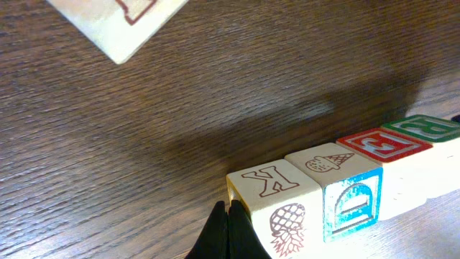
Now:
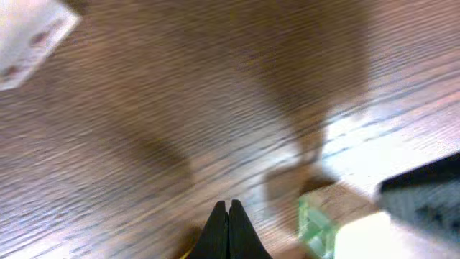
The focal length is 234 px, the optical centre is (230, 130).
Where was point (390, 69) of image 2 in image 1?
[435, 73]
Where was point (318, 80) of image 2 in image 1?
[372, 79]
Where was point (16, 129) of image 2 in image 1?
[115, 101]
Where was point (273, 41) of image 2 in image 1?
[339, 38]
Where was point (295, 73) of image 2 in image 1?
[353, 70]
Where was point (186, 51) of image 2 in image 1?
[266, 41]
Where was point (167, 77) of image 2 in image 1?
[247, 64]
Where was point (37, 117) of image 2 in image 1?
[134, 92]
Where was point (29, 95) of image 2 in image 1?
[130, 70]
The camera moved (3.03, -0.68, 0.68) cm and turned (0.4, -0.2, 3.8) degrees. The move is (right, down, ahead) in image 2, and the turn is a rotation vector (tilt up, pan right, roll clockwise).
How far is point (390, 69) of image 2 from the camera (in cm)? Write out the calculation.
In image 1: (435, 73)
Lens distortion: small
Corrected for the turn = (435, 73) rotated by (-0.4, 0.2, -3.8) degrees = (432, 61)
Parallax in x = 432 - 390 = 42 px
Pixels from centre = 432 - 230 = 202 px
Depth = (focal length * move right - pixels from centre * move ahead) / parallax = (234 * 3.03 - 202 * 0.68) / 42 = (709.02 - 137.36) / 42 = 571.66 / 42 = 13.6 cm
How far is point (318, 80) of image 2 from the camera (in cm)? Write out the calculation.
In image 1: (372, 79)
Lens distortion: small
Corrected for the turn = (372, 79) rotated by (-0.4, 0.2, -3.8) degrees = (369, 71)
Parallax in x = 369 - 318 = 51 px
Pixels from centre = 369 - 230 = 139 px
Depth = (focal length * move right - pixels from centre * move ahead) / parallax = (234 * 3.03 - 139 * 0.68) / 51 = (709.02 - 94.52) / 51 = 614.5 / 51 = 12.0 cm
